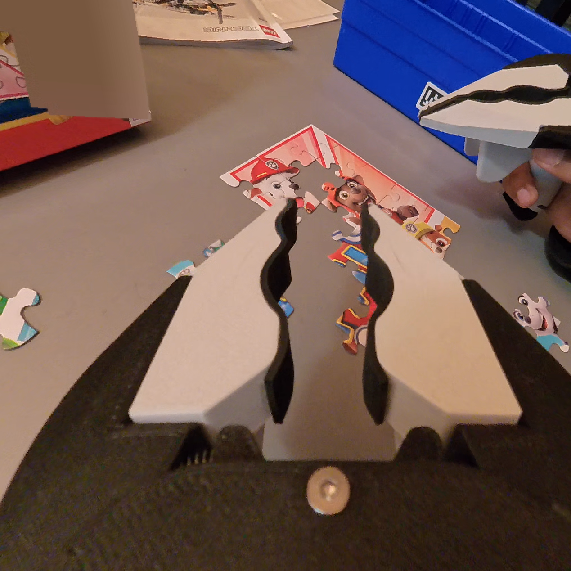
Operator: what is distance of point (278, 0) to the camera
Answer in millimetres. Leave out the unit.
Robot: 457
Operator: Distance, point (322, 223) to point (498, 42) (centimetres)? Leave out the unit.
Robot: 39.9
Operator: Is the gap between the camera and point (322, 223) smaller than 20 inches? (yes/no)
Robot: Yes
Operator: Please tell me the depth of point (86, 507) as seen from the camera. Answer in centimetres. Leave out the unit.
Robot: 6.0
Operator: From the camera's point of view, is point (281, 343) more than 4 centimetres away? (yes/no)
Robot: Yes
